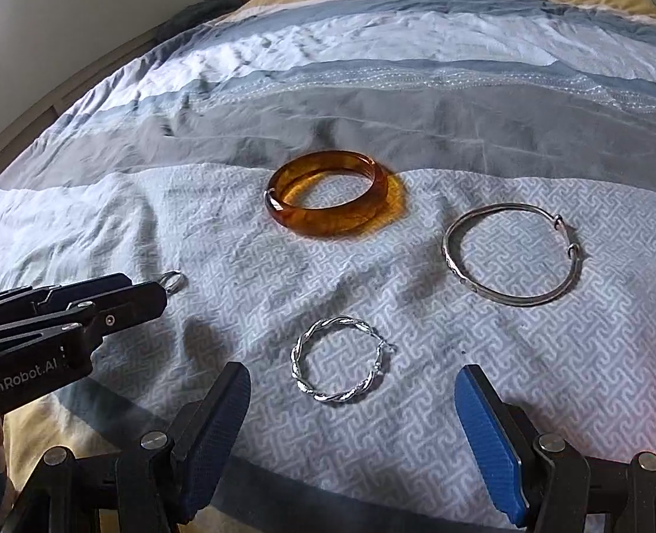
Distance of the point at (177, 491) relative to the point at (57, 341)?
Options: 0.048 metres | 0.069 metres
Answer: 0.069 metres
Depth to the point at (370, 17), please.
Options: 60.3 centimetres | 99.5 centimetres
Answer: 60.3 centimetres
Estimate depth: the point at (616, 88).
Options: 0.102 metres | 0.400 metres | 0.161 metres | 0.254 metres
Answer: 0.254 metres
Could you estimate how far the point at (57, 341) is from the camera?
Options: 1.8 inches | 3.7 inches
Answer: 3.7 inches
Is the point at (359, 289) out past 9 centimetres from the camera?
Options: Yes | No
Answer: Yes
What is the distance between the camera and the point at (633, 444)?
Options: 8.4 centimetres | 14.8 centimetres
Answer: 8.4 centimetres
